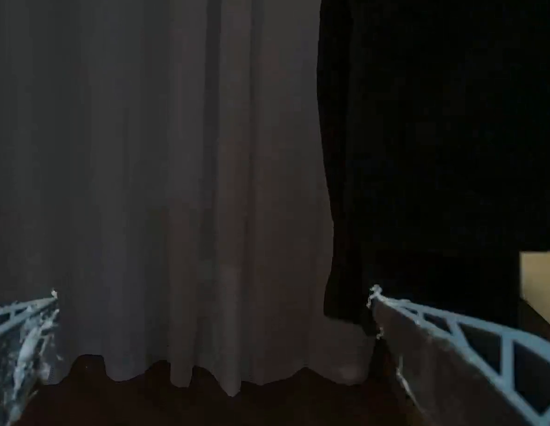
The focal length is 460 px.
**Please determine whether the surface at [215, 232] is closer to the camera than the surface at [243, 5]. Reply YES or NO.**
NO

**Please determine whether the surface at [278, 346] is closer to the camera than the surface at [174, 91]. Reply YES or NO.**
NO

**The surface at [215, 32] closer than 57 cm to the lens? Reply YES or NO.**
NO

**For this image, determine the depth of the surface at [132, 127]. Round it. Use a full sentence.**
The surface at [132, 127] is at a depth of 101 cm.

